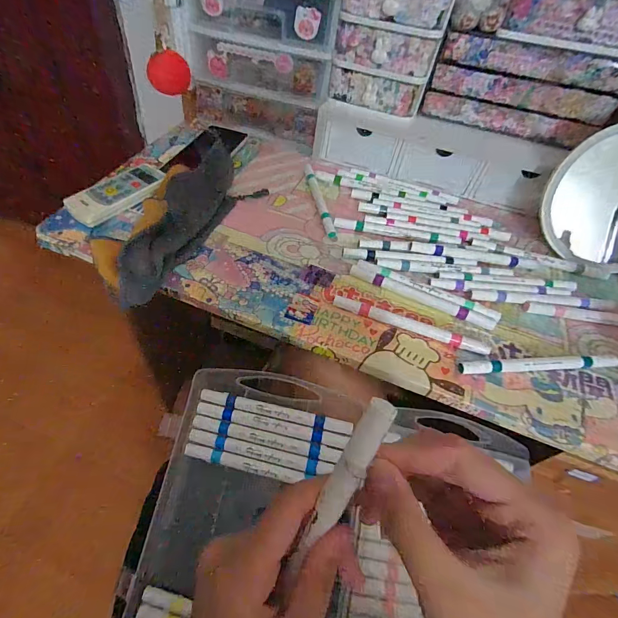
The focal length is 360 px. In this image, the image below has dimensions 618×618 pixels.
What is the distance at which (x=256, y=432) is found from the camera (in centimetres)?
36.8

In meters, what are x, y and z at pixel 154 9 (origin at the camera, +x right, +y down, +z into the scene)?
(-0.221, -0.420, 0.498)

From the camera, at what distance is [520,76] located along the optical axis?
1.630ft

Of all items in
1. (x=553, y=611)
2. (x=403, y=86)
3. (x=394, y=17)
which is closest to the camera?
(x=553, y=611)

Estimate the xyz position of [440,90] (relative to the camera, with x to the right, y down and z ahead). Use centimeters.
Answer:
(17.8, -30.2, 52.8)

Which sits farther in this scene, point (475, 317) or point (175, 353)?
point (475, 317)

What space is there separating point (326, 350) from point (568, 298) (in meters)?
0.300

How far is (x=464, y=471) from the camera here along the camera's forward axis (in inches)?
6.32

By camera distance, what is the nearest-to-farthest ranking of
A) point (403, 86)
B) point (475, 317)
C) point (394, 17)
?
point (475, 317) < point (394, 17) < point (403, 86)

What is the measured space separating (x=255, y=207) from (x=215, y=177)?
73 millimetres

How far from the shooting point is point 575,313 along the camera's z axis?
0.438 meters

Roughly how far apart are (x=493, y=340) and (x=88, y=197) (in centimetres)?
51.1

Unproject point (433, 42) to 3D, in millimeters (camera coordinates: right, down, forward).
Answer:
(149, -328, 469)

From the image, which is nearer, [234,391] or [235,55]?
[234,391]

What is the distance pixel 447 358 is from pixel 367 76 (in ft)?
1.302

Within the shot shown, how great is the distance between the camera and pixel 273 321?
38.1 centimetres

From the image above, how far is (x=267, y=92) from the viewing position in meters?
0.568

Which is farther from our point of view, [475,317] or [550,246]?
[550,246]

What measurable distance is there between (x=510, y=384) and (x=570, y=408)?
55 mm

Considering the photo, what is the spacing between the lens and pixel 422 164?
570mm

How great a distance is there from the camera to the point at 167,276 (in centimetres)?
38.9

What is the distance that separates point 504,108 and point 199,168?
1.405ft

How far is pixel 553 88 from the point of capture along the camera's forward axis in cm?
49.6
